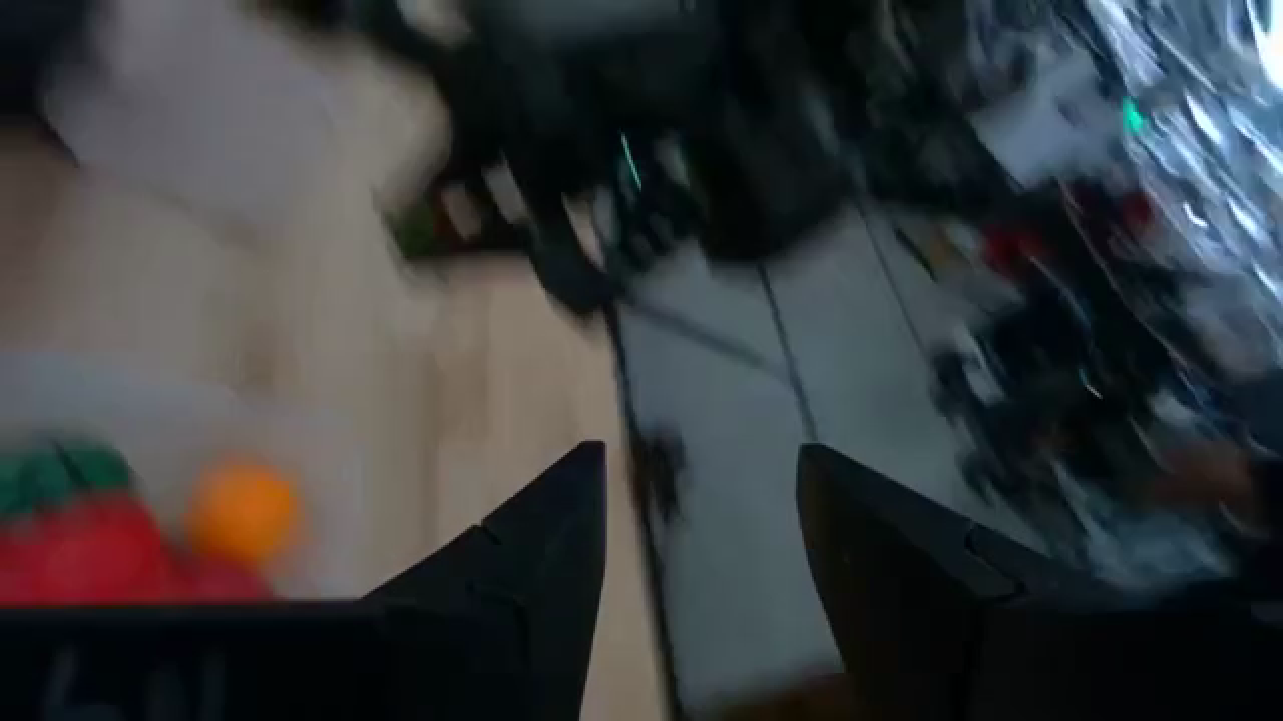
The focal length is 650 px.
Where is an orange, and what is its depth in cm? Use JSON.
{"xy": [243, 519], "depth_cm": 33.8}
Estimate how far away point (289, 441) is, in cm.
42.5
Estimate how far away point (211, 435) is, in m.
0.394
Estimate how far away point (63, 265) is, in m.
0.385
